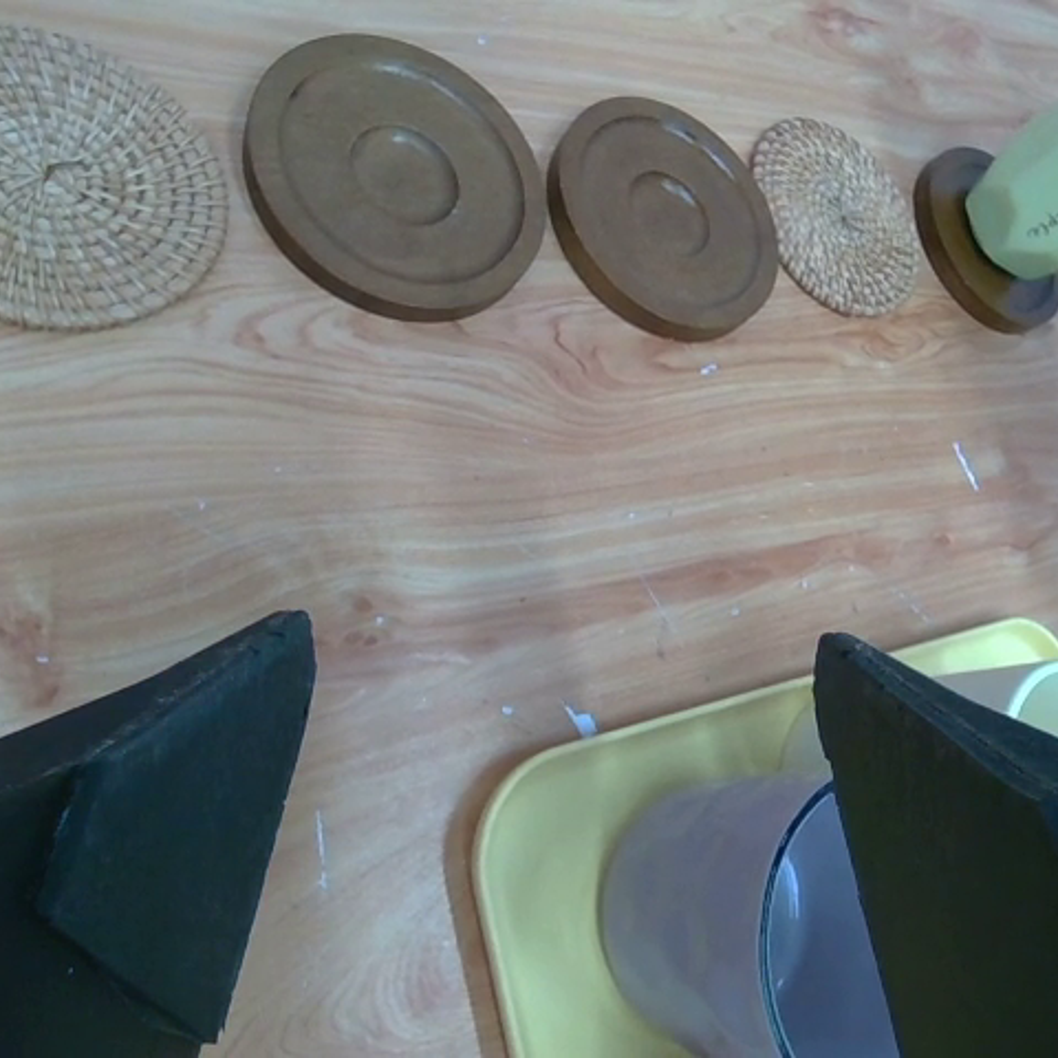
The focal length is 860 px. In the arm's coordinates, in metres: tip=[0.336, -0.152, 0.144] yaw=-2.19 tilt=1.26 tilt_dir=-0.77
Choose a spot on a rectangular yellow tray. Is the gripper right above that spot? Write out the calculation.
Rectangular yellow tray: at (554, 821)
Going straight down, the gripper lands at: (372, 728)
Offset right in the picture ≈ 0.060 m
Offset up in the picture ≈ -0.024 m
Picture right, in the arm's axes = (cos(yaw), sin(yaw)) = (cos(-2.19), sin(-2.19)) = (-0.580, -0.814)
Picture up, in the arm's axes = (-sin(yaw), cos(yaw)) = (0.814, -0.580)
Move = offset right × picture right + offset up × picture up = 0.060 × (-0.580, -0.814) + (-0.024) × (0.814, -0.580) = (-0.054, -0.035) m
Target = tip + move = (0.336, -0.152) + (-0.054, -0.035) = (0.282, -0.187) m
Distance to move = √((-0.054)² + (-0.035)²) = 0.064 m
Lined up (within 0.02 m)? 0.064 ≥ 0.02, so no
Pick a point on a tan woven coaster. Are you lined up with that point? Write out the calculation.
Tan woven coaster: at (847, 236)
Going straight down, the gripper lands at: (372, 728)
Offset right in the picture ≈ 0.204 m
Offset up in the picture ≈ 0.252 m
Picture right, in the arm's axes = (cos(yaw), sin(yaw)) = (cos(-2.19), sin(-2.19)) = (-0.580, -0.814)
Picture up, in the arm's axes = (-sin(yaw), cos(yaw)) = (0.814, -0.580)
Move = offset right × picture right + offset up × picture up = 0.204 × (-0.580, -0.814) + 0.252 × (0.814, -0.580) = (0.087, -0.312) m
Target = tip + move = (0.336, -0.152) + (0.087, -0.312) = (0.423, -0.464) m
Distance to move = √(0.087² + (-0.312)²) = 0.324 m
Lined up (within 0.02 m)? 0.324 ≥ 0.02, so no
